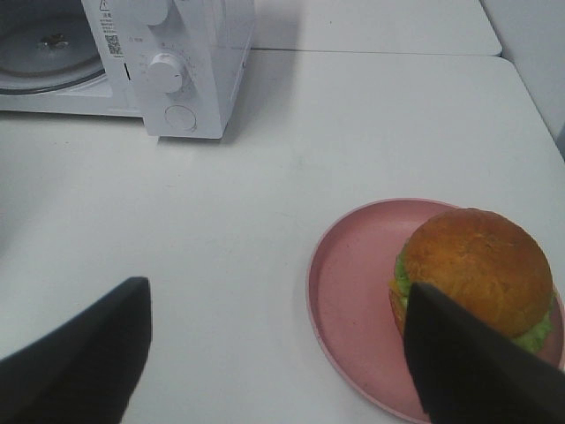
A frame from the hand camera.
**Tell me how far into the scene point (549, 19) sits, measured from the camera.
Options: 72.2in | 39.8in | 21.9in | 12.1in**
21.9in

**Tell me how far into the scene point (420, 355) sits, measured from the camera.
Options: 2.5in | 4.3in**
4.3in

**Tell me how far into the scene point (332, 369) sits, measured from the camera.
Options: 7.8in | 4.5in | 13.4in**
13.4in

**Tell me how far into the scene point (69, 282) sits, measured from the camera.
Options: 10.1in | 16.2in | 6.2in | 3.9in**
16.2in

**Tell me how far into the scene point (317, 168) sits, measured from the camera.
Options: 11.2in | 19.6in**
19.6in

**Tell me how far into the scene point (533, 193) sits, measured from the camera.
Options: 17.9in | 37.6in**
17.9in

